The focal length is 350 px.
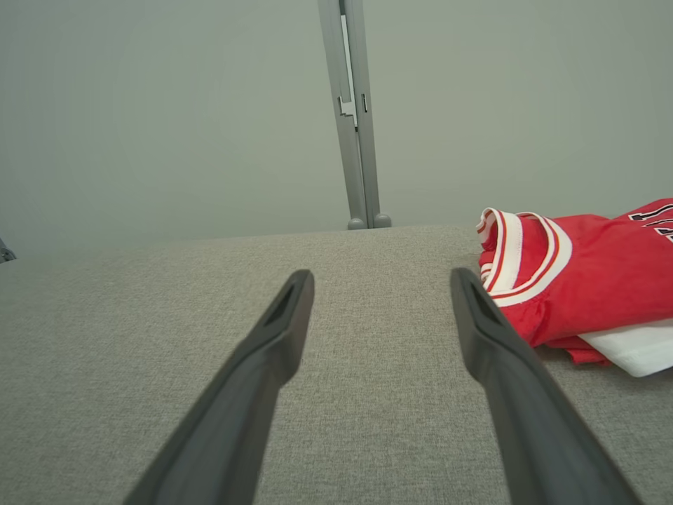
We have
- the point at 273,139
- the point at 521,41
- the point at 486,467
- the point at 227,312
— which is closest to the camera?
the point at 486,467

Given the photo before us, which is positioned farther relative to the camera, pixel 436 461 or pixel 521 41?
pixel 521 41

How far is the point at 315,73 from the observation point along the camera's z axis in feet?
1.99

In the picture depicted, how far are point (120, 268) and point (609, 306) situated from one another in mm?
500

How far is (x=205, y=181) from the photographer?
737 mm

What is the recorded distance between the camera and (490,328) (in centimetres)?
7.9

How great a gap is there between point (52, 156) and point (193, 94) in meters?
0.35

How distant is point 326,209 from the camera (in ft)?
2.41

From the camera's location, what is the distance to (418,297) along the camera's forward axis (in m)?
0.30

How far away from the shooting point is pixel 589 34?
49.7 cm

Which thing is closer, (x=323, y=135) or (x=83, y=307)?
(x=83, y=307)

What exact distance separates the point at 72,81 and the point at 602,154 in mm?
995

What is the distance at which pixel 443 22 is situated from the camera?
1.756ft

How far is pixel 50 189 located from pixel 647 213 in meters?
1.04

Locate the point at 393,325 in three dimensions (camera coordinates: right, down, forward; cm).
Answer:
(4.7, 5.9, 27.8)

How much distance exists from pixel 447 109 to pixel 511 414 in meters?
0.64

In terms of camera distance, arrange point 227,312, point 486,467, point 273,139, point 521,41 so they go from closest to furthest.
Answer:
1. point 486,467
2. point 227,312
3. point 521,41
4. point 273,139

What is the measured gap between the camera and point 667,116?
53.1cm

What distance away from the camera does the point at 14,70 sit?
665 millimetres

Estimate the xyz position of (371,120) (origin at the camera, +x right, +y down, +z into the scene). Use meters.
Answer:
(0.067, -0.245, 0.635)

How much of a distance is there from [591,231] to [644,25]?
0.48 metres

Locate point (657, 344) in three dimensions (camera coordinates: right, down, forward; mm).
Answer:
(197, 56, 189)

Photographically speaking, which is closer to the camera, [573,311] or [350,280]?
[573,311]
